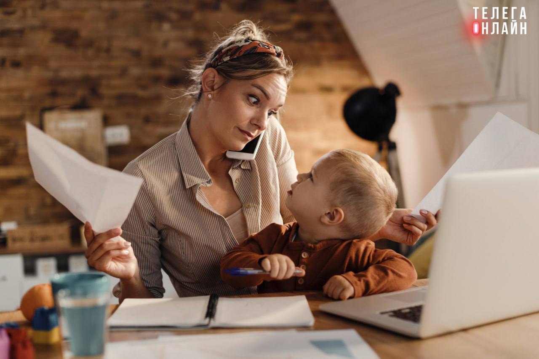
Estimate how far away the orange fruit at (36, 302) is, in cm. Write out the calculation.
Edge pixels: (20, 309), (52, 289)
True span ~ 6.6 cm
Span in the image = sqrt((52 - 20)**2 + (309 - 289)**2) = 38 px
Focal length ~ 560 px
Distance = focal length * true span / span in the image = 560 * 6.6 / 38 = 97.3 cm
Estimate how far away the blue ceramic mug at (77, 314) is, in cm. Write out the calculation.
Edge pixels: (80, 272), (80, 357)
True span ~ 10.9 cm
Span in the image = 357 - 272 = 85 px
Distance = focal length * true span / span in the image = 560 * 10.9 / 85 = 71.8 cm
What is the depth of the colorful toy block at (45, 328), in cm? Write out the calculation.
Edge pixels: (45, 307), (45, 344)
True span ~ 5.8 cm
Span in the image = 344 - 307 = 37 px
Distance = focal length * true span / span in the image = 560 * 5.8 / 37 = 87.8 cm
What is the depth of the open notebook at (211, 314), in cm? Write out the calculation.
Edge pixels: (113, 313), (312, 313)
True span ~ 35.2 cm
Span in the image = 312 - 113 = 199 px
Distance = focal length * true span / span in the image = 560 * 35.2 / 199 = 99.1 cm
